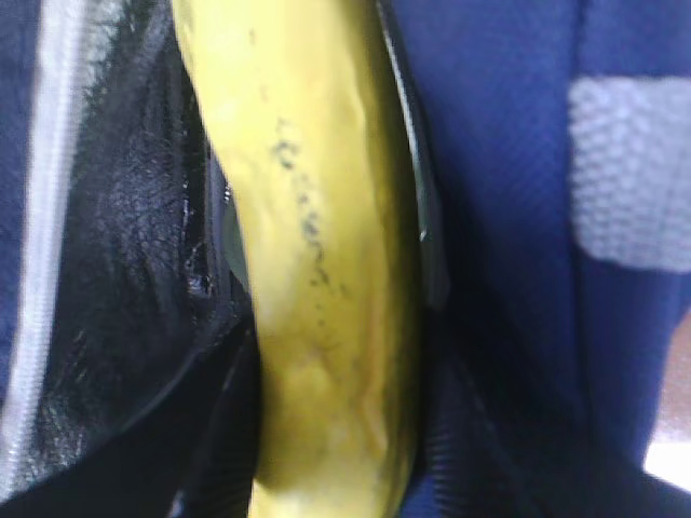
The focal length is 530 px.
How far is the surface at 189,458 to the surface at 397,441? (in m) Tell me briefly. About 0.042 m.
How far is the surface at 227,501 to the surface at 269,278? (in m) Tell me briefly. About 0.035 m.
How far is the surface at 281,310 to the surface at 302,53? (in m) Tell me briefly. About 0.042 m.
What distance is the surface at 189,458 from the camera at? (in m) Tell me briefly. Estimated at 0.068 m.
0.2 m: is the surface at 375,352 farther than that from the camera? No
